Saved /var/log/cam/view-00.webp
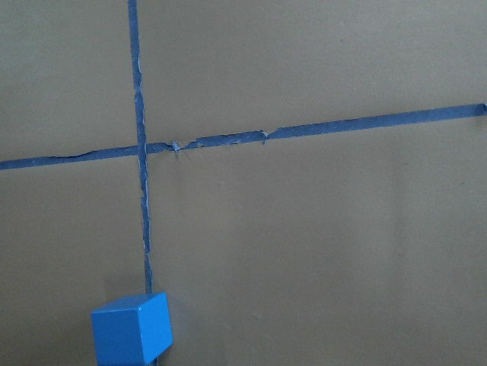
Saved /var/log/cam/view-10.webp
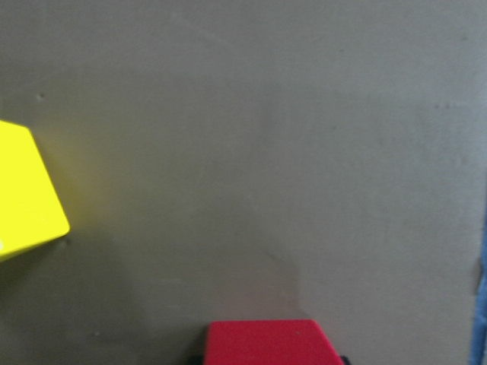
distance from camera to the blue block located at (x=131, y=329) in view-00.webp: 29.5 centimetres
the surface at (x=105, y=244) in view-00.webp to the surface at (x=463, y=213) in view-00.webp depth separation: 8.0 centimetres
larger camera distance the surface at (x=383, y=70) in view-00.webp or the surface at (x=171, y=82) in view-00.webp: The surface at (x=171, y=82) in view-00.webp
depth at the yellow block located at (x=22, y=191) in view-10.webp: 12.7 centimetres
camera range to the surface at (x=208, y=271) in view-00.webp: 33.4 centimetres
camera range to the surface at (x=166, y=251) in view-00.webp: 34.5 centimetres
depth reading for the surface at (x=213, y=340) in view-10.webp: 13.7 centimetres
